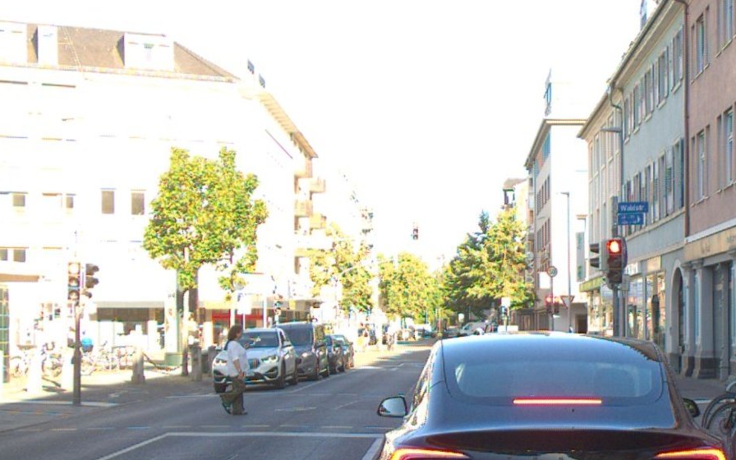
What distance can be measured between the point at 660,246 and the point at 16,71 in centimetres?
4976

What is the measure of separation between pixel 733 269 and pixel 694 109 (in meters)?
7.57

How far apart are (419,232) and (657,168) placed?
2145 cm

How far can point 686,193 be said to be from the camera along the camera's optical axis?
3938 cm

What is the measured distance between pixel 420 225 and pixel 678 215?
25146 mm

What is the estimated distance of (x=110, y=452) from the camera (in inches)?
676

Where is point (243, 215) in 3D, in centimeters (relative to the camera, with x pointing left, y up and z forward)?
(479, 50, 5265)

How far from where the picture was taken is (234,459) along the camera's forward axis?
15.7 m

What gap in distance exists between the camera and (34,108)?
272ft

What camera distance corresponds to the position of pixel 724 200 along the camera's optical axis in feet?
112

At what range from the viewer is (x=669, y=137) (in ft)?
141

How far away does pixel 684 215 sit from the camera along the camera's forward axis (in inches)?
1576

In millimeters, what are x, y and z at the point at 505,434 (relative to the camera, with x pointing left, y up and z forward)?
(-585, -830, 5617)

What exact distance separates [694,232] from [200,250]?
22.7 meters

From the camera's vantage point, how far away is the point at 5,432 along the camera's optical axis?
74.2 ft

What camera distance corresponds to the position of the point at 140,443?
726 inches

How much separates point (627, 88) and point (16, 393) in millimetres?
28654

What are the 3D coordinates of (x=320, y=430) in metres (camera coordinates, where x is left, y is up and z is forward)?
(0.69, -2.81, 19.63)
